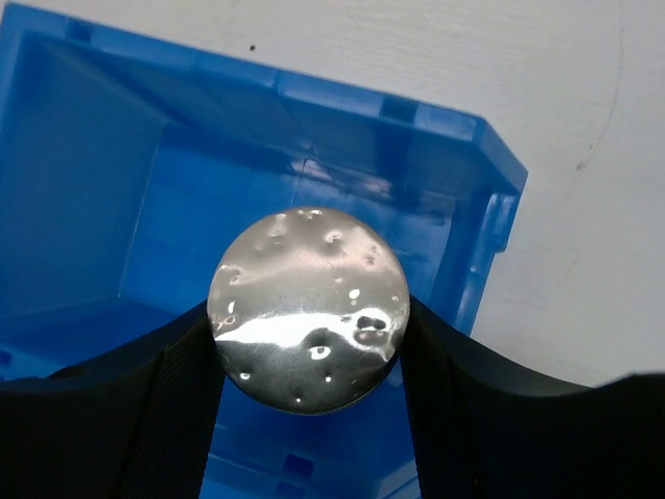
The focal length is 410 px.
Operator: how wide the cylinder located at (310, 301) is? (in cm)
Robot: 5.7
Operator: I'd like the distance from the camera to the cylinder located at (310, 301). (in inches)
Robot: 4.4
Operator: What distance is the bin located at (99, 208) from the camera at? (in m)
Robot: 0.229
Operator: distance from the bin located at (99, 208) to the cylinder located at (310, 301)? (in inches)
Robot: 6.9
